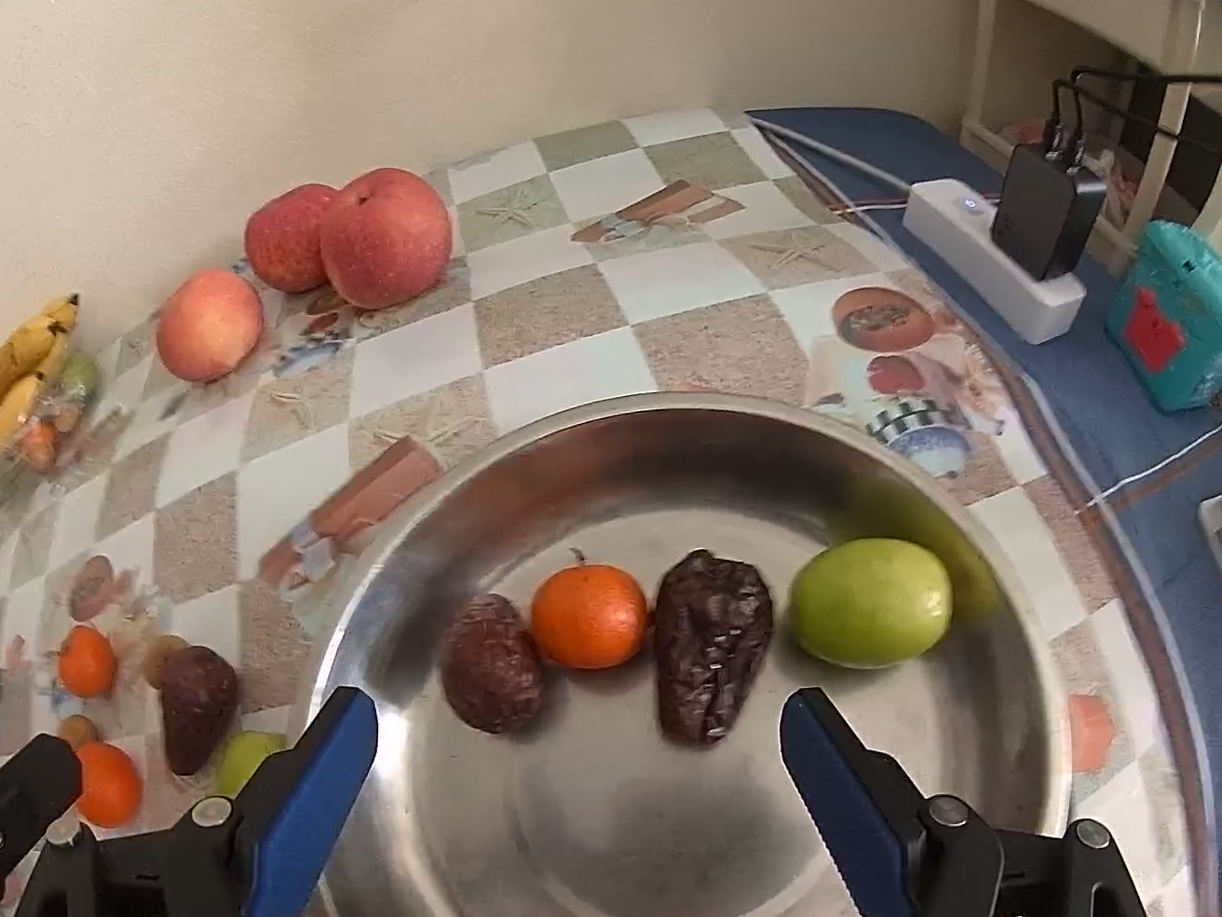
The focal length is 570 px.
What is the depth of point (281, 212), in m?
0.277
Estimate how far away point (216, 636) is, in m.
0.215
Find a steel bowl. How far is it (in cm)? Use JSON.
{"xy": [579, 910], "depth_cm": 14.8}
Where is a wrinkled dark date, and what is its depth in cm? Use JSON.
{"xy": [714, 608], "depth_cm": 15.1}
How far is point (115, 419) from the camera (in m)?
0.319
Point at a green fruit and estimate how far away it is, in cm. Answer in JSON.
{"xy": [869, 604], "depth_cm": 14.3}
